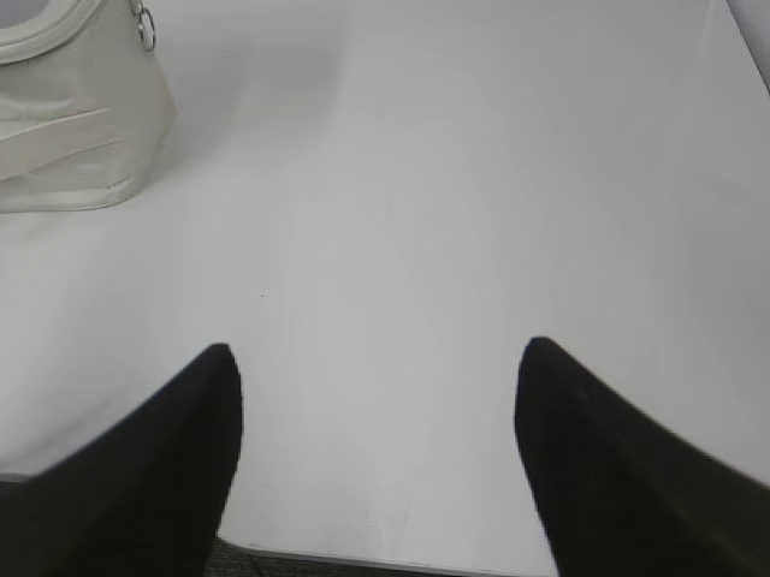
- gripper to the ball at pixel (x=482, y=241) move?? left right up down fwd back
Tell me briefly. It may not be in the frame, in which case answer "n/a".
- n/a
- Give a pixel on the bag, and its distance along the optical axis in cm. It may not be in the frame, in which case answer "n/a".
- (x=72, y=108), 38.6 centimetres
